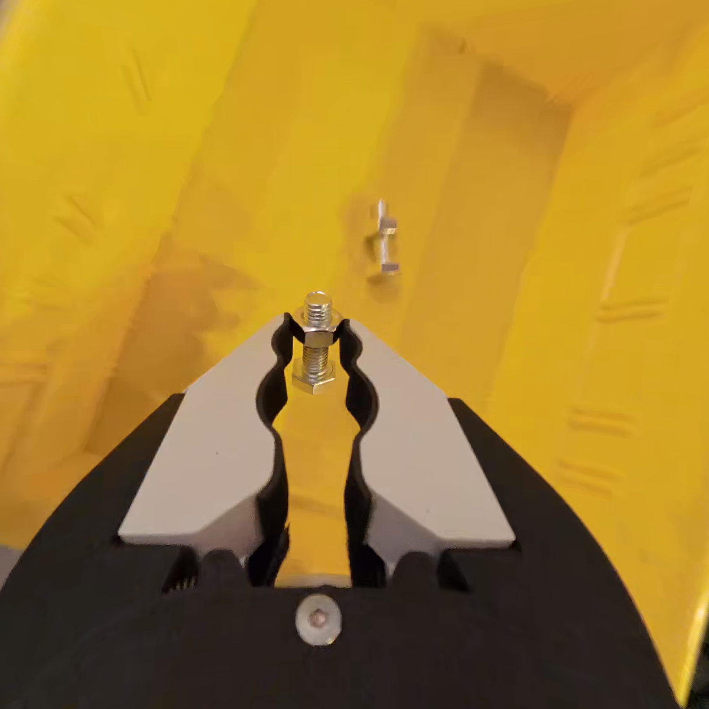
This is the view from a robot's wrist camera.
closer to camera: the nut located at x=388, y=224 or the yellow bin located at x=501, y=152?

nut

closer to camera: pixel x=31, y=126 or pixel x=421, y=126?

pixel x=31, y=126

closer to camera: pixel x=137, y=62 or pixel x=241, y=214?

pixel x=137, y=62

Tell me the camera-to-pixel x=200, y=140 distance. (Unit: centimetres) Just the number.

17.2

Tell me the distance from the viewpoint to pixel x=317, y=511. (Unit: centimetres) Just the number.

18.4

